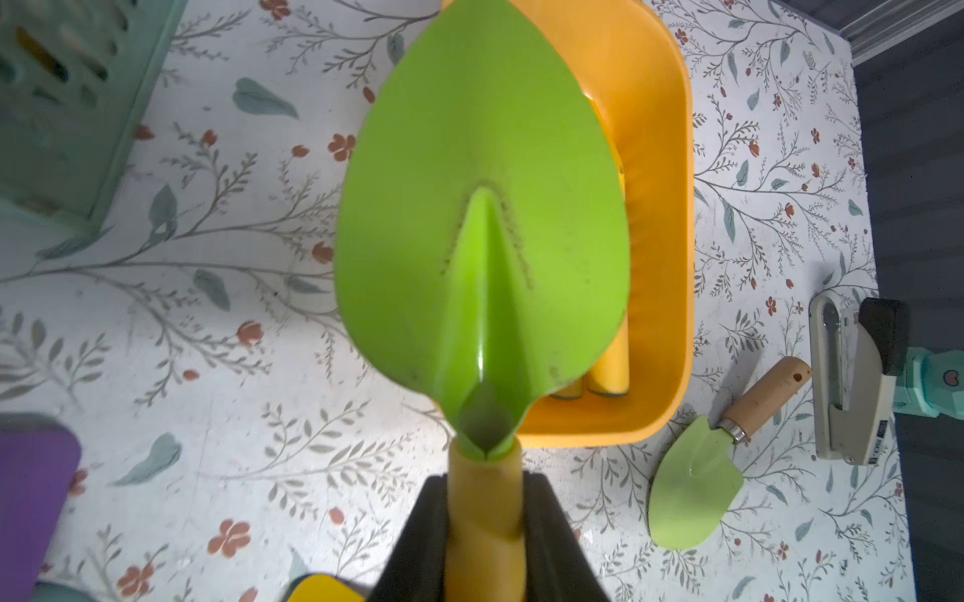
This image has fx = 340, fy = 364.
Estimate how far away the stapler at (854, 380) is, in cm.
30.0
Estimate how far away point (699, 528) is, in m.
0.261
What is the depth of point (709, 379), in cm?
29.0
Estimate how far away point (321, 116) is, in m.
0.196
